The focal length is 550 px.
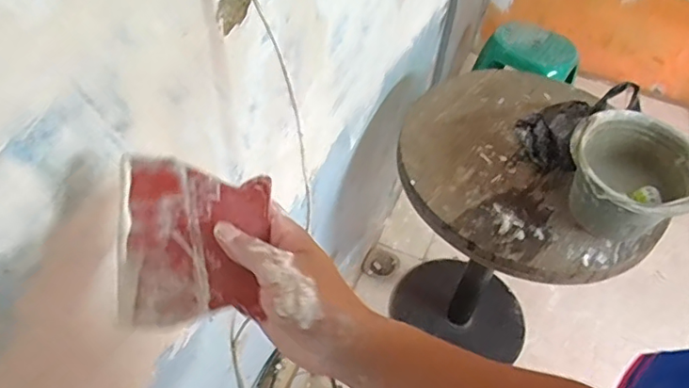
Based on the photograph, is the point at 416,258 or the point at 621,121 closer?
the point at 621,121

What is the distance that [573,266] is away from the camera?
3.332 ft

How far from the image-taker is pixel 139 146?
0.491 meters

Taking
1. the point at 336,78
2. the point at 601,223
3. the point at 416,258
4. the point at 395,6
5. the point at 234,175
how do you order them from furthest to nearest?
the point at 416,258
the point at 395,6
the point at 601,223
the point at 336,78
the point at 234,175

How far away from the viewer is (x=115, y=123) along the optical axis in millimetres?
458

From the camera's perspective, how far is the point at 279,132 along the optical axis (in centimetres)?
77.6

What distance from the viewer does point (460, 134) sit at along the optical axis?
1.188 m

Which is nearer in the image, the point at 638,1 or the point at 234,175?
the point at 234,175

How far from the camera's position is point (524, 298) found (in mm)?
1825

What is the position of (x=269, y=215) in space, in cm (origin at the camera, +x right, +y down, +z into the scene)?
(-5.4, 1.5, 40.2)

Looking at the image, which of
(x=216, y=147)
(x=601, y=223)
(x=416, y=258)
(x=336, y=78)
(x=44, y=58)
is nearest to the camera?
(x=44, y=58)

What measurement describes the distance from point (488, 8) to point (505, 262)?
1820 mm

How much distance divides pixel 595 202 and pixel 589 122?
15.9cm

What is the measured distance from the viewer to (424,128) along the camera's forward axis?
1.126 meters

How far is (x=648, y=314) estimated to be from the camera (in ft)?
5.891

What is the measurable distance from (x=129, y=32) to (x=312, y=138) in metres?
0.509

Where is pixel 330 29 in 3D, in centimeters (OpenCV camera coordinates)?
(-2.0, -24.8, 82.9)

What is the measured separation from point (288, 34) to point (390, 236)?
1.387 metres

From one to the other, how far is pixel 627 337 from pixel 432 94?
3.725ft

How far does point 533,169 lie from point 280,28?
2.300 feet

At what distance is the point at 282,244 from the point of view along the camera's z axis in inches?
15.56

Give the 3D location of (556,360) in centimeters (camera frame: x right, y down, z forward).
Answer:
(68.1, 53.3, 172.3)
